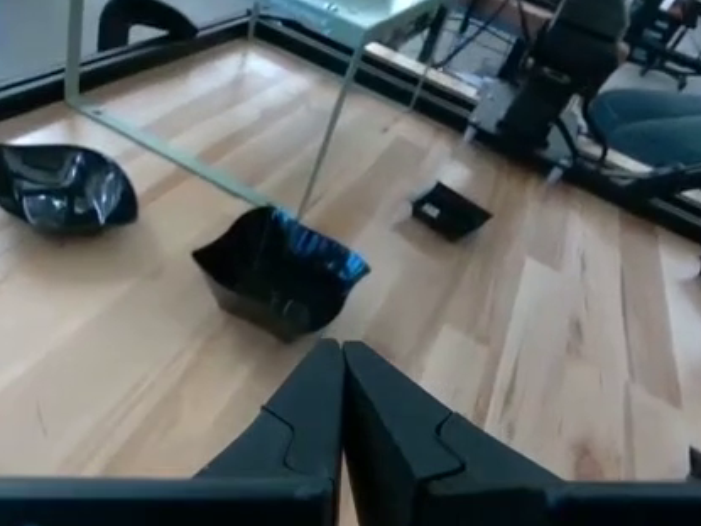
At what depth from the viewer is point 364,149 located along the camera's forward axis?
0.552m

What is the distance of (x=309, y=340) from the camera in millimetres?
334

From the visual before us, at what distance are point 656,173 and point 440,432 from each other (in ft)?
2.168

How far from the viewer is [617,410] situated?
1.252ft

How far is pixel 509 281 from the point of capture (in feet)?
1.502

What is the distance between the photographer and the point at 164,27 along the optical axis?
22.27 inches

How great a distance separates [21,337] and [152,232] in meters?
0.116

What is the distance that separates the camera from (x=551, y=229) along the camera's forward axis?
553 millimetres

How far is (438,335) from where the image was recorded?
1.243 ft

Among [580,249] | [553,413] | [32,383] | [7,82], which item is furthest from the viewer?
[580,249]

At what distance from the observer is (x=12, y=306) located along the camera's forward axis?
0.277m

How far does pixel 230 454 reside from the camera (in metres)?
0.061

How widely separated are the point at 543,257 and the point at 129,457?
390mm

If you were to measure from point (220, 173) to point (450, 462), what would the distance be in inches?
15.85

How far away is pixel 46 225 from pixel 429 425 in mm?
308

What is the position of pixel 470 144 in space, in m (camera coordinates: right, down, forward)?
(0.136, -0.136, 0.649)

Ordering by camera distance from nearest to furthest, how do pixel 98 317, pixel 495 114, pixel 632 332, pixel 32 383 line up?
pixel 32 383 → pixel 98 317 → pixel 632 332 → pixel 495 114

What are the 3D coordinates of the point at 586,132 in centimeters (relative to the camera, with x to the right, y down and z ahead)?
(28.8, -16.0, 70.5)

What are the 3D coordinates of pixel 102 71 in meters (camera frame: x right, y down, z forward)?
(-0.224, -0.173, 0.477)

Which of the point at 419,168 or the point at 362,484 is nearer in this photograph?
the point at 362,484

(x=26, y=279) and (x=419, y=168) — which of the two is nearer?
(x=26, y=279)

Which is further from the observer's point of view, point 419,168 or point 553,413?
point 419,168

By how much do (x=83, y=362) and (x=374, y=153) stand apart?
36.7 cm
